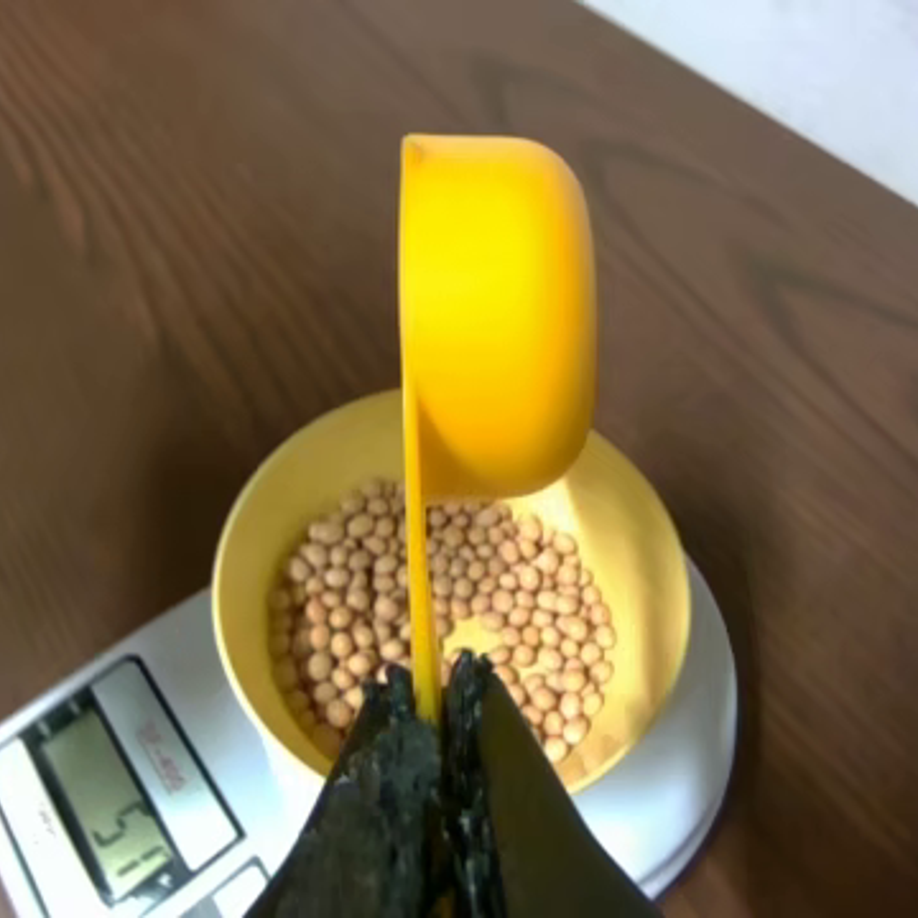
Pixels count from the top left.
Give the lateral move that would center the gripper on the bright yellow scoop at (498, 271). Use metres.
Right 0.012 m
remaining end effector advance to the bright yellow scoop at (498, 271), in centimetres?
Approximately 4.6 cm
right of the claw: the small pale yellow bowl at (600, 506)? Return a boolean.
True
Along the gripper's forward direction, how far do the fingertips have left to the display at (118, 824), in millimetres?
Approximately 98 mm
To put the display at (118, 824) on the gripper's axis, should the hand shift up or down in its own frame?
Down
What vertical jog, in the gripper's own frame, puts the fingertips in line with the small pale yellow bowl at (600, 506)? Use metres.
Down 0.037 m
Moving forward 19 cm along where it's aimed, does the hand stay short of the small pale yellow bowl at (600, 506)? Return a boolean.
False
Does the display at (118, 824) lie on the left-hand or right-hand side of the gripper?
Left
